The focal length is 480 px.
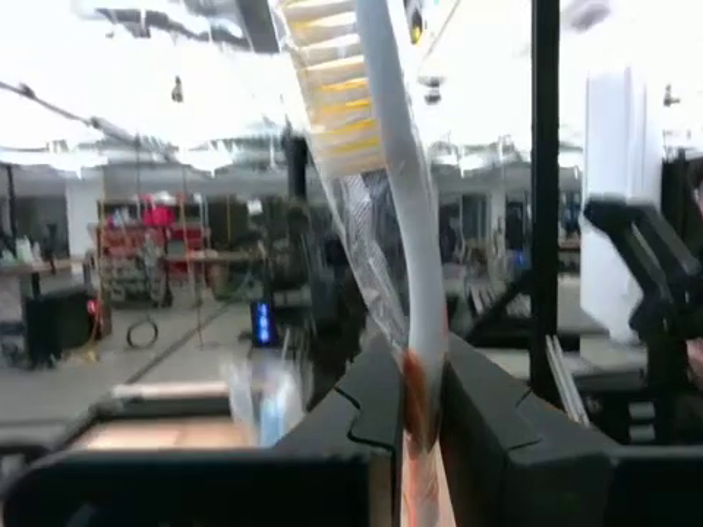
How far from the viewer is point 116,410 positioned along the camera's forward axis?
752mm

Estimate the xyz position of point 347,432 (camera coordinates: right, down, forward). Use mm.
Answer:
(0, 22, 61)

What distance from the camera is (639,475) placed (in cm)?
3.4

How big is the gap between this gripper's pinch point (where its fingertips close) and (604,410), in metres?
0.775

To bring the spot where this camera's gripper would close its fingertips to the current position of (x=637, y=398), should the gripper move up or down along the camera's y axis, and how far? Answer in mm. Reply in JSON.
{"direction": "down", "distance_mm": 202}

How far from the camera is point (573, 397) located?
687 millimetres

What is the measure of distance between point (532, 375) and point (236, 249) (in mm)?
3744

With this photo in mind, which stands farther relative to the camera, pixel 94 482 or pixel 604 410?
pixel 604 410

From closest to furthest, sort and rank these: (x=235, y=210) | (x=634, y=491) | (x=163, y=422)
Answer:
(x=634, y=491), (x=163, y=422), (x=235, y=210)

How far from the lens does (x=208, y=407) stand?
76.6 centimetres

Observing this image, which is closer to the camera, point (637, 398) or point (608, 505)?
point (608, 505)

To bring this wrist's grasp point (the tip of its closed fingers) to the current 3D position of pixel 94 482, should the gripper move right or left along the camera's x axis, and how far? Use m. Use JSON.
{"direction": "left", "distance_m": 0.034}

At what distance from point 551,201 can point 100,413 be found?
790 mm

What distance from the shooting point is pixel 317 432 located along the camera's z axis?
6.2 centimetres

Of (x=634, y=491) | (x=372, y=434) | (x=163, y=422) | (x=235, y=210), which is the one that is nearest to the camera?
(x=634, y=491)

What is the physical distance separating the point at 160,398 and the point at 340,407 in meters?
0.801

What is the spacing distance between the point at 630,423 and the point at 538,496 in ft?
2.814

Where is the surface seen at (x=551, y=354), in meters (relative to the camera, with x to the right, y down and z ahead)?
(0.330, 0.151, 0.764)

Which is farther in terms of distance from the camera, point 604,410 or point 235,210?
point 235,210

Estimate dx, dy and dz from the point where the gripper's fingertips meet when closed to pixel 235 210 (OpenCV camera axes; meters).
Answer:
(-1.045, -0.494, 4.157)

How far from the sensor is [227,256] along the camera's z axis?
429.7 centimetres

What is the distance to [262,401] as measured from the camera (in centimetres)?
35.2

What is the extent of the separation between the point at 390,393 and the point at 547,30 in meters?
0.782

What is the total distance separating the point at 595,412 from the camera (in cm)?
73.9

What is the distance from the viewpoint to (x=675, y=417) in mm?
741

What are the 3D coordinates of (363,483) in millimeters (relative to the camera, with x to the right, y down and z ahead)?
(1, 16, 35)
